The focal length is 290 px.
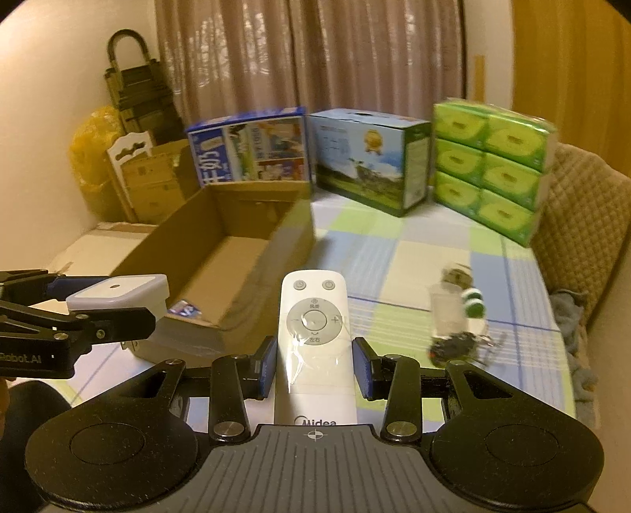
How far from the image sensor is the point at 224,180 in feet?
2.22

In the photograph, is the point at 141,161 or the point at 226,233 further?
the point at 141,161

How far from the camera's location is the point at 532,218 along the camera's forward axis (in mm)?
459

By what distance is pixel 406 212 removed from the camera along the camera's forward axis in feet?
2.06

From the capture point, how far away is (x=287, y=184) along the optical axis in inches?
19.92

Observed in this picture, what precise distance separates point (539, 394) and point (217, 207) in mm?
647

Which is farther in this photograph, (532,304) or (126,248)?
(126,248)

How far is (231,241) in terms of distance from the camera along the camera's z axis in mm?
604

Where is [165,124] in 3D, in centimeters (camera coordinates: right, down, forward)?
(-103.8, -104.0, 169.0)

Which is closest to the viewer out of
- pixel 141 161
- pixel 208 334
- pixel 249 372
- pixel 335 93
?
pixel 249 372

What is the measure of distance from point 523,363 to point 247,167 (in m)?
0.67

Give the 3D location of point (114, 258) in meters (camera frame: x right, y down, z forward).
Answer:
(-0.920, -0.070, 1.144)

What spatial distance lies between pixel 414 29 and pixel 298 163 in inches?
43.52

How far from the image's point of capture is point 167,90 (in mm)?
1626

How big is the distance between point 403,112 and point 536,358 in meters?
1.37

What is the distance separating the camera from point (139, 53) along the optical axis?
53.28 inches

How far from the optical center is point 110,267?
1.09m

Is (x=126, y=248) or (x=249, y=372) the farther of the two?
(x=126, y=248)

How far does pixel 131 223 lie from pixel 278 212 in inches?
48.05

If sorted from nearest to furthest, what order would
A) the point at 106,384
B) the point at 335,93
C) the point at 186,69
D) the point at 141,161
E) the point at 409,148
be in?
the point at 106,384 < the point at 409,148 < the point at 141,161 < the point at 335,93 < the point at 186,69

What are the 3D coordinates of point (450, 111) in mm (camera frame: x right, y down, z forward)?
(287, -340, 506)

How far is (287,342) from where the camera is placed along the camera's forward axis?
145mm

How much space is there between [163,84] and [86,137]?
801 mm
